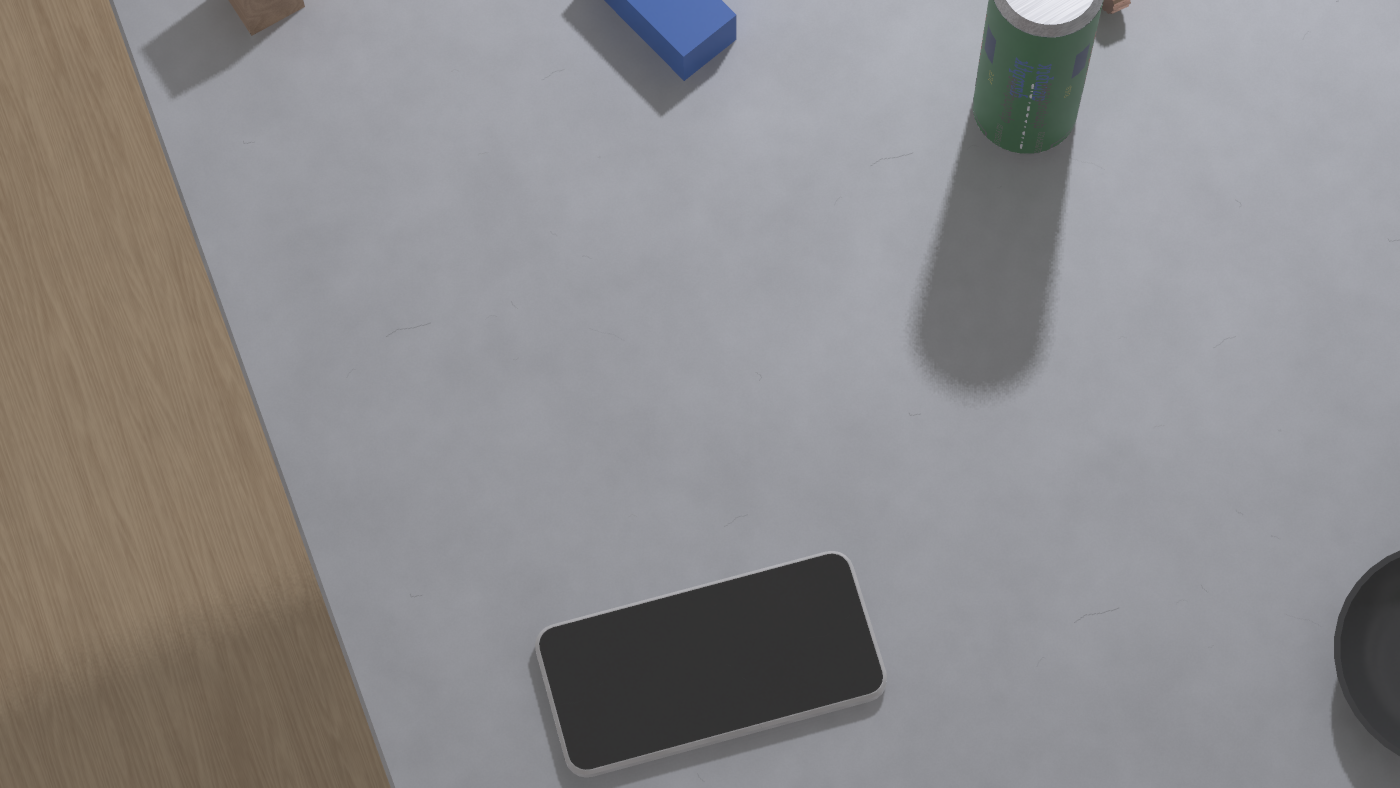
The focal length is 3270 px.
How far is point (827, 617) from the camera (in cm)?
154.3
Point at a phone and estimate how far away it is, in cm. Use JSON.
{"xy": [710, 663], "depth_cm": 153.6}
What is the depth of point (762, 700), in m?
1.529
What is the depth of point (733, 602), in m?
1.547
